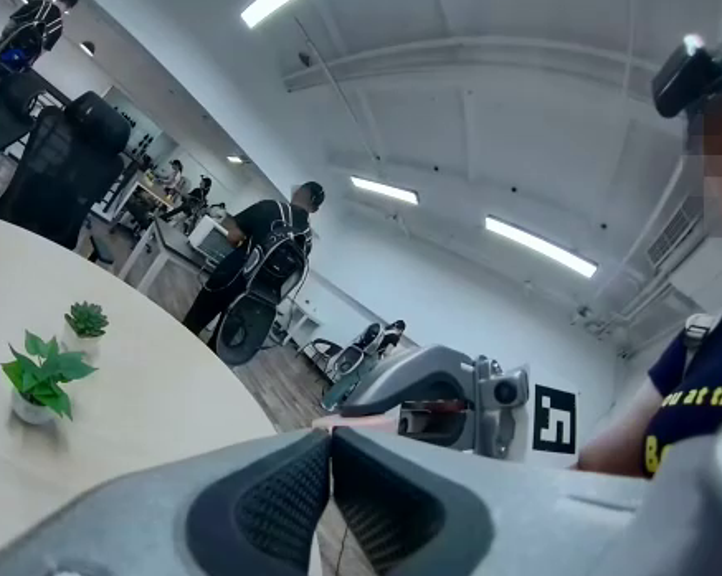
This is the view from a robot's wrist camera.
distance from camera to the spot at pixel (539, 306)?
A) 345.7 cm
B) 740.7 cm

A

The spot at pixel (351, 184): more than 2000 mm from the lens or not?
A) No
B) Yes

B

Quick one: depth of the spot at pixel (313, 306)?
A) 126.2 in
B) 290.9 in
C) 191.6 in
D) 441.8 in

C

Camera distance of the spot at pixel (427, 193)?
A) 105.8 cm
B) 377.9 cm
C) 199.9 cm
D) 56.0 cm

B

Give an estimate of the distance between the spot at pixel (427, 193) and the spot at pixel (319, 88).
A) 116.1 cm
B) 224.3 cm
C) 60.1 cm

B

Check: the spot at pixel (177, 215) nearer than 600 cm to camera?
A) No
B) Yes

B

